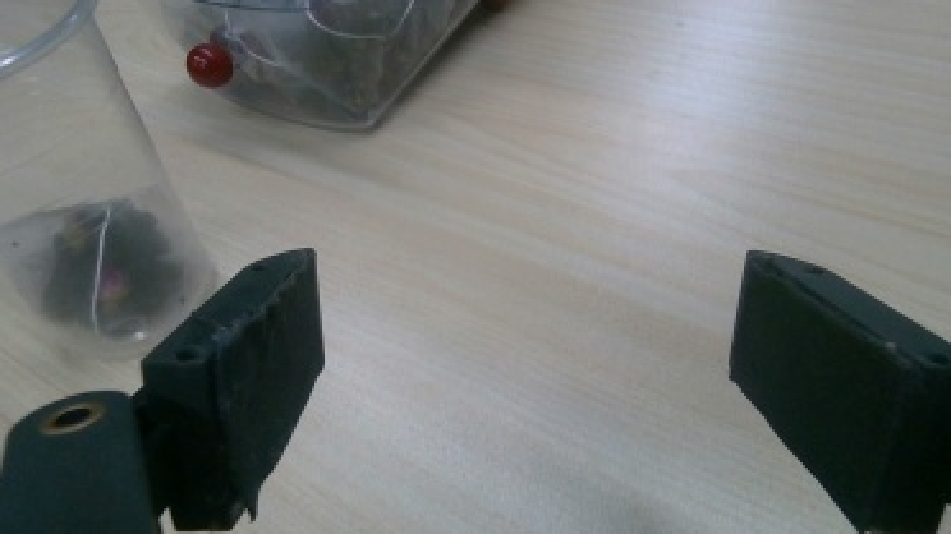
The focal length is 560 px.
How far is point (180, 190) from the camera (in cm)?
22.0
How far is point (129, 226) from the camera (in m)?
0.149
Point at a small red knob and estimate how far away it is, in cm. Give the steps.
Location: (210, 67)
Endpoints: (210, 44), (210, 88)
Span in the image = 88 - 44 = 44 px
Physical span ≈ 1.7 cm
Distance from the camera = focal length · physical span / span in the image = 560 · 1.7 / 44 = 21.6 cm
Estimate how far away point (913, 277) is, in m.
0.172
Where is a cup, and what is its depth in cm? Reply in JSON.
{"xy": [75, 269], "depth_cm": 14.6}
